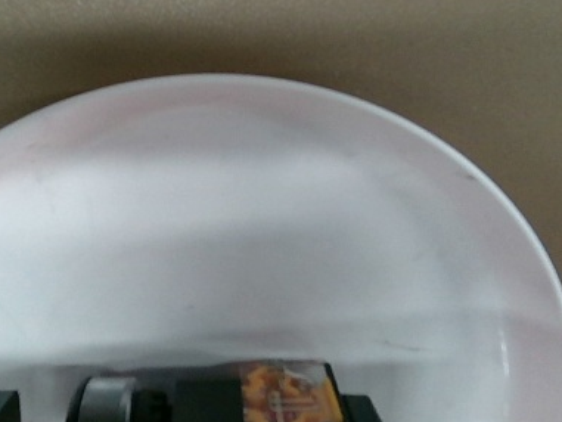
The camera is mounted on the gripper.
end effector tip to the white plate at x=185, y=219 distance (centimeters): 5.9
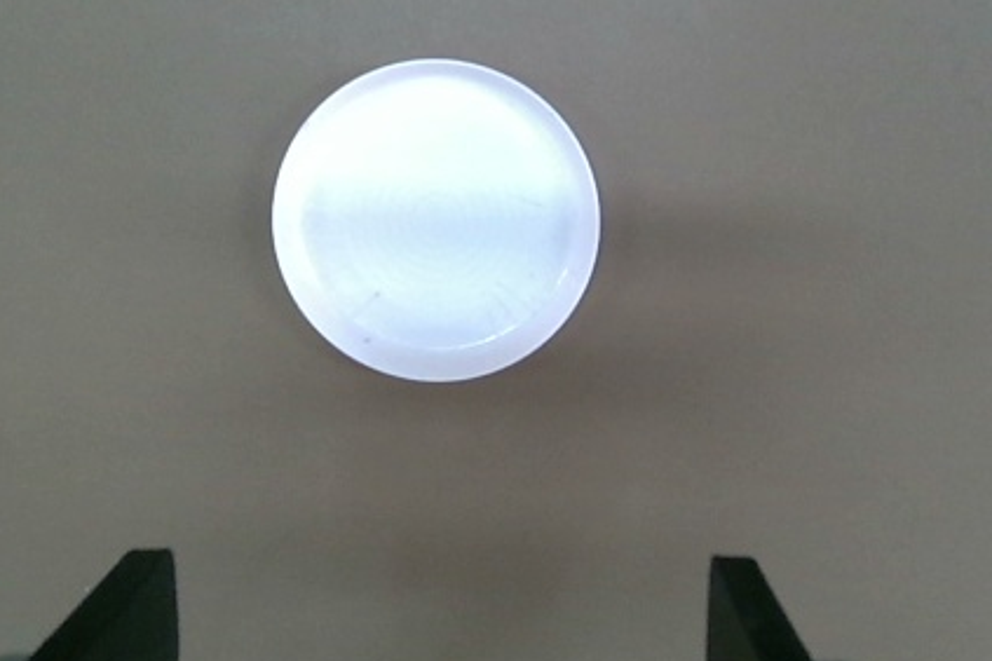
end effector tip to the white plate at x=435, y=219 distance (centimeters): 37.6
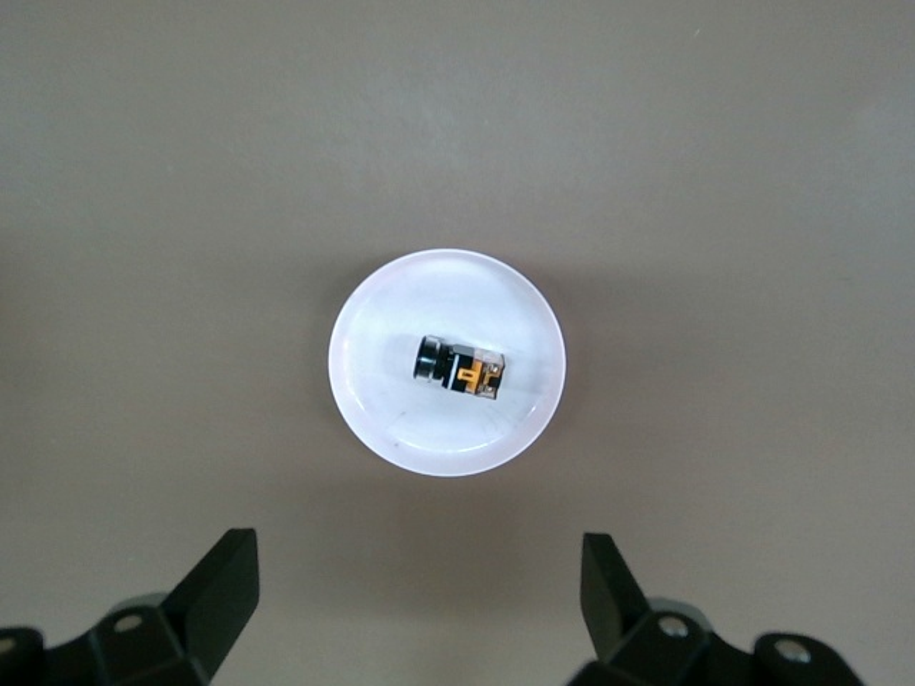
end effector tip to the white plate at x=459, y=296 distance (centimeters): 28.7
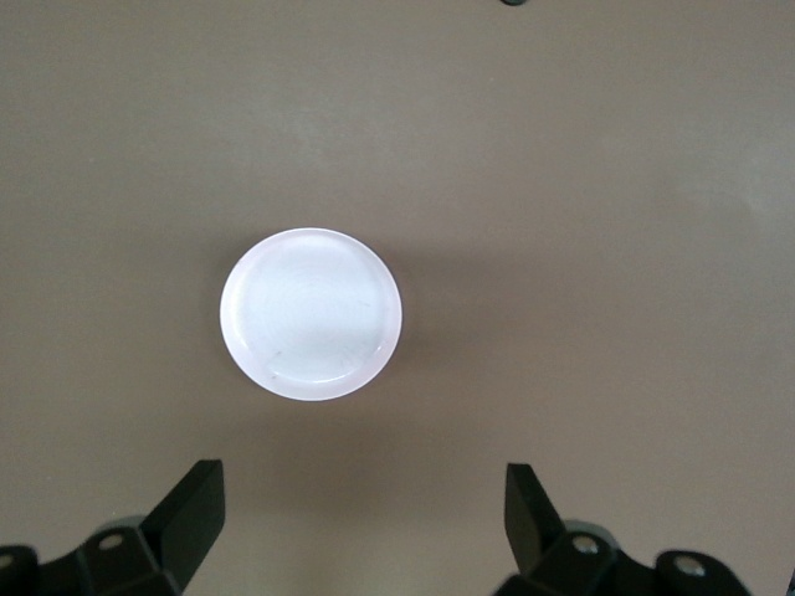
end effector tip to the white plate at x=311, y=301 distance (centimeters): 36.0
